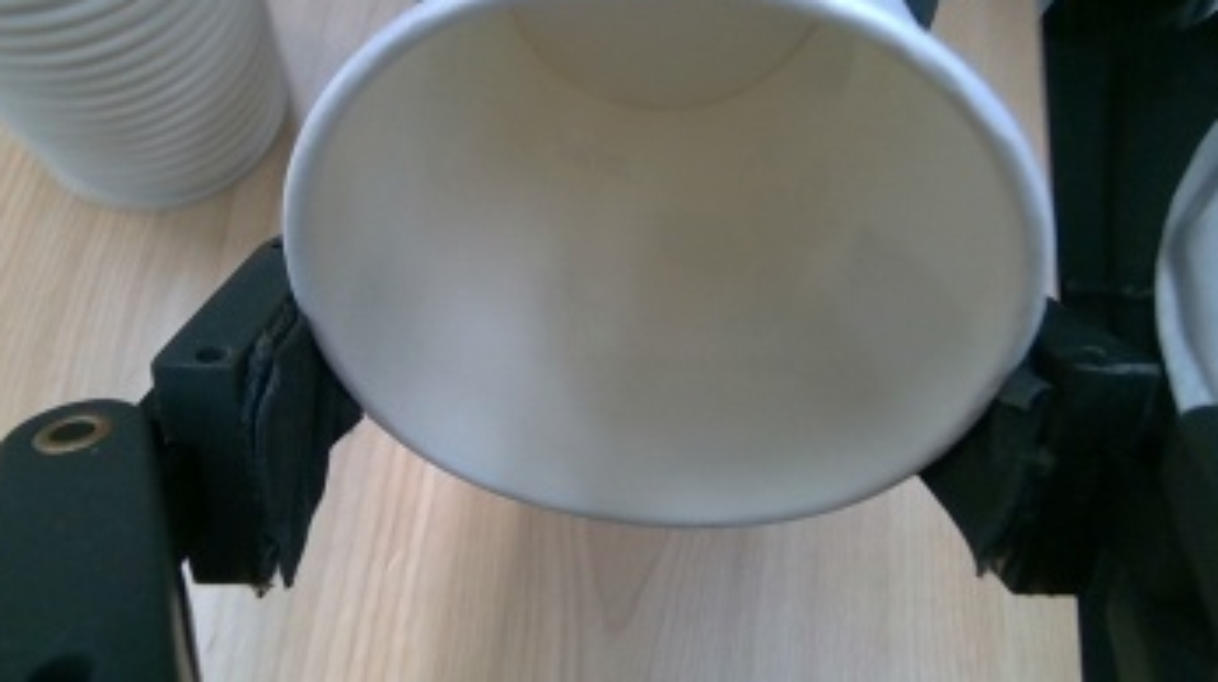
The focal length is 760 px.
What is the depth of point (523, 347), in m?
0.097
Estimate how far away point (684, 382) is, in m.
0.096
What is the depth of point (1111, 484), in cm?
6.6
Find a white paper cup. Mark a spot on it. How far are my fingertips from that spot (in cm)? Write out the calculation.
Where the fingertips would meet: at (597, 305), depth ≈ 11.2 cm
White paper cup: at (666, 201), depth ≈ 11.1 cm
Ahead = object depth - fingertip depth = 11.1 - 11.2 = -0.1 cm
Right of the fingertips ≈ 1.0 cm
Down from the fingertips ≈ -1.5 cm
Total distance = √(ahead² + right² + down²) = √((-0.1)² + 1.0² + (-1.5)²) = 1.8 cm
